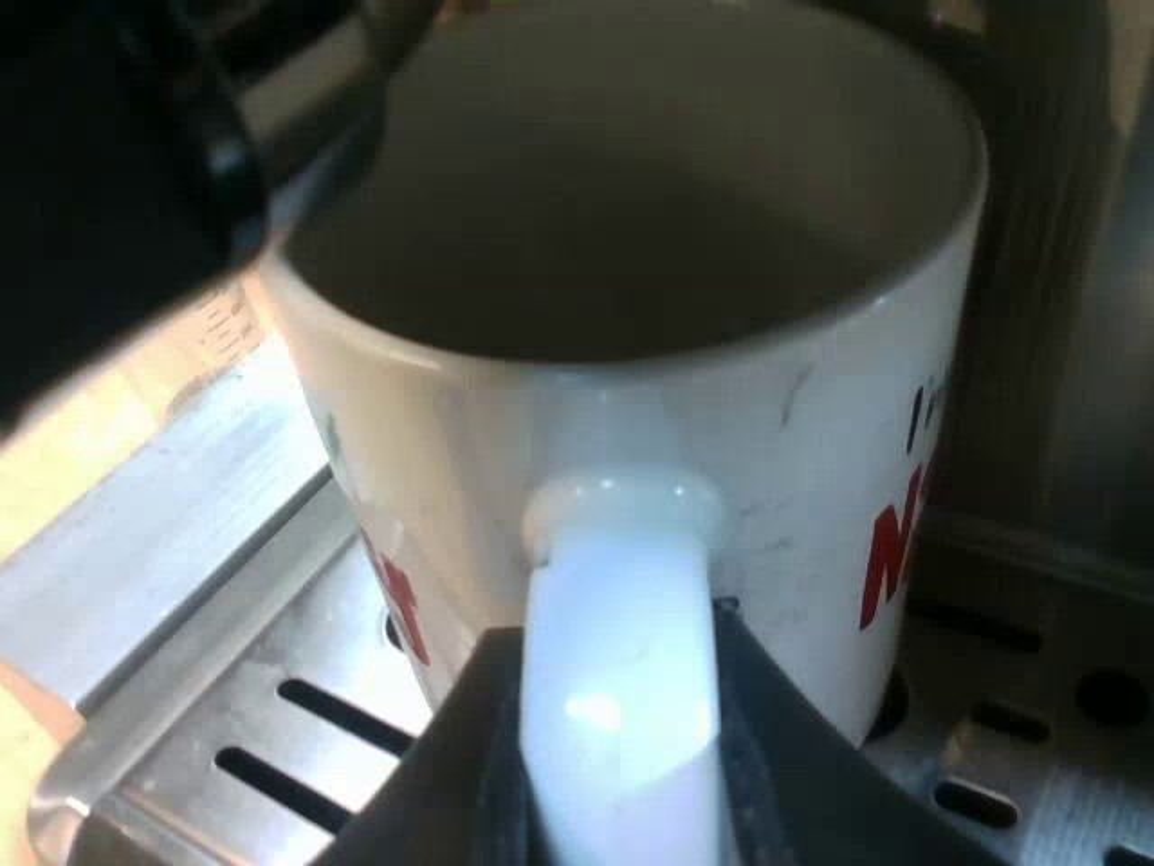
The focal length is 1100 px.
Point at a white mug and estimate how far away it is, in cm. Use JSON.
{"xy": [651, 251], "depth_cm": 17.4}
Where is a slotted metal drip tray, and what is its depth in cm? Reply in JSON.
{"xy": [274, 713], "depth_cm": 19.3}
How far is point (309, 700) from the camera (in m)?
0.19
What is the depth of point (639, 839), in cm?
8.4
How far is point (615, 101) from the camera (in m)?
0.16
